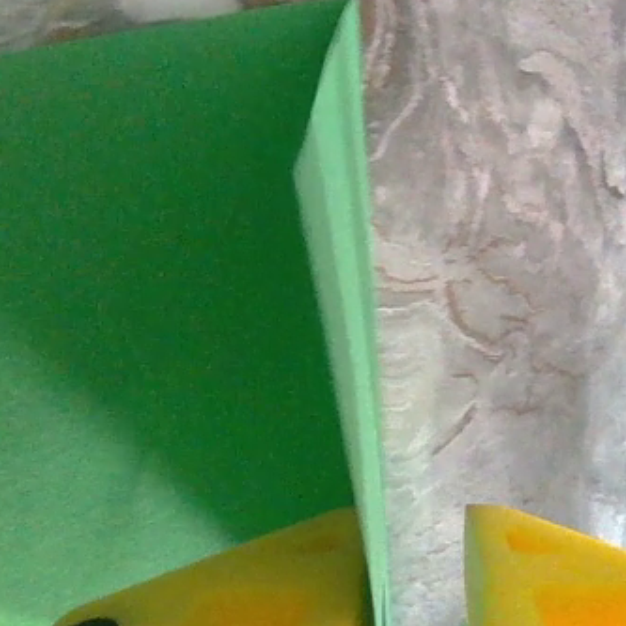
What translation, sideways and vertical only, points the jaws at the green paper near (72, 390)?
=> left: 0.048 m, then up: 0.013 m
